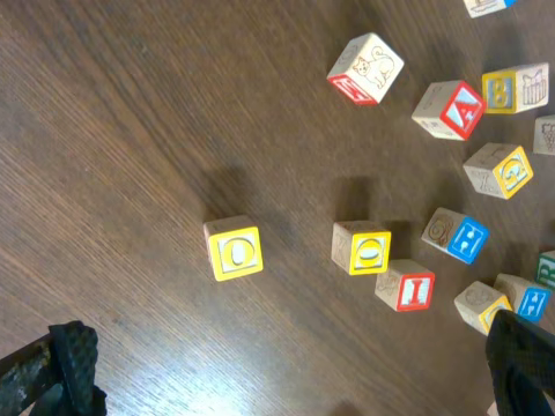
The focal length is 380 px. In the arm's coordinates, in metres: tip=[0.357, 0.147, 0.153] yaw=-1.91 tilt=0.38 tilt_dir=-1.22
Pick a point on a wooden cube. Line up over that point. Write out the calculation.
Wooden cube: pixel (368, 65)
Spot straight below the gripper: (205, 207)
Error right in the picture ≈ 0.097 m
Error up in the picture ≈ 0.091 m
Picture right, in the arm's axes = (cos(yaw), sin(yaw)) = (cos(-1.91), sin(-1.91)) = (-0.333, -0.943)
Picture up, in the arm's axes = (-sin(yaw), cos(yaw)) = (0.943, -0.333)
Move = error right · picture right + error up · picture up = 0.097 · (-0.333, -0.943) + 0.091 · (0.943, -0.333) = (0.054, -0.122) m
Target = tip + move = (0.357, 0.147) + (0.054, -0.122) = (0.411, 0.025) m
Length of the move = √(0.054² + (-0.122)²) = 0.133 m
Lined up already (within 0.02 m)? 0.133 ≥ 0.02, so no
